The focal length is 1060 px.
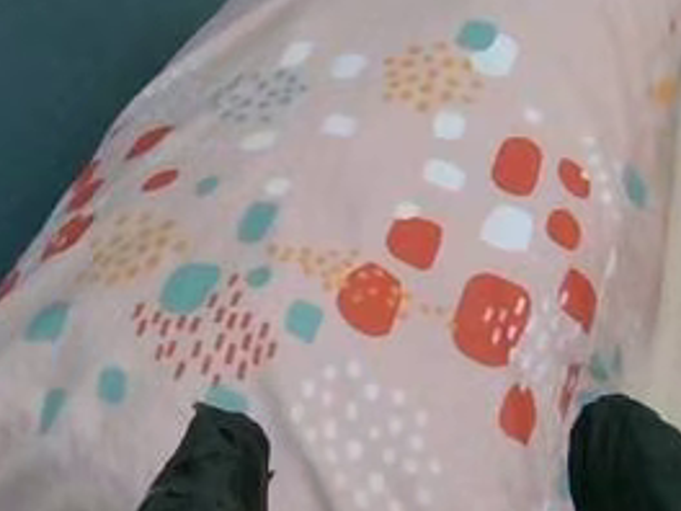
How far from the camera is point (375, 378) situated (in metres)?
0.427

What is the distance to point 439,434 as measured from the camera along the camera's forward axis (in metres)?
0.418

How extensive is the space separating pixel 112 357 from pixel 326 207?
117 millimetres

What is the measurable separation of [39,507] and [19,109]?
1.082ft

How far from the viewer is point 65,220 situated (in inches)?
21.77

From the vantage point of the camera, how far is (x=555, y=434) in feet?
1.461

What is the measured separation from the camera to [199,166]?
20.90 inches

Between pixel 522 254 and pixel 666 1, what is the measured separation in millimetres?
275

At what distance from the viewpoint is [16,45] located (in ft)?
2.258

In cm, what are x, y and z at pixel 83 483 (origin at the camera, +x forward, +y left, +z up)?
(42.9, 10.5, -9.4)

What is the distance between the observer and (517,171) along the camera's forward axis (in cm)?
51.1

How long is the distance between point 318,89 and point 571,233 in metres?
0.154

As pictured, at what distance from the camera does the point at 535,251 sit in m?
0.483

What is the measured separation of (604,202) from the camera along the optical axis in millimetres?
527

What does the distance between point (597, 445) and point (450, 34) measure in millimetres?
497

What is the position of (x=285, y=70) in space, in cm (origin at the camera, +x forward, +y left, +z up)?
(58.3, 3.0, 9.9)

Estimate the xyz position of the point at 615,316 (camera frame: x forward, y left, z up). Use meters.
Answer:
(0.507, -0.131, -0.029)

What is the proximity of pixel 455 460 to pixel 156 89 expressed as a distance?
1.074 ft
